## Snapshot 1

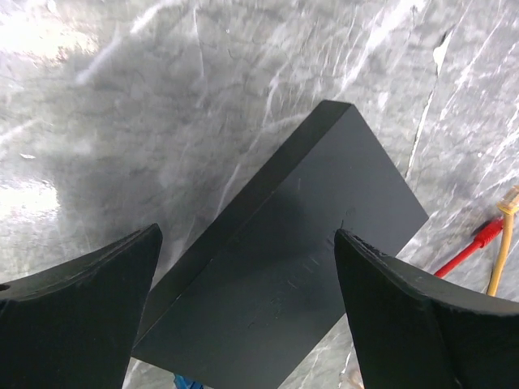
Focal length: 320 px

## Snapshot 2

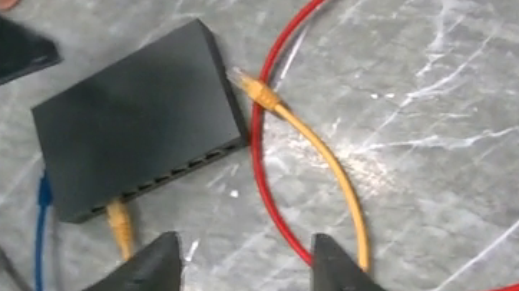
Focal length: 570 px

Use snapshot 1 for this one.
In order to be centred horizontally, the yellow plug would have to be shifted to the left.
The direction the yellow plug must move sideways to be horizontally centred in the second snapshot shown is right.
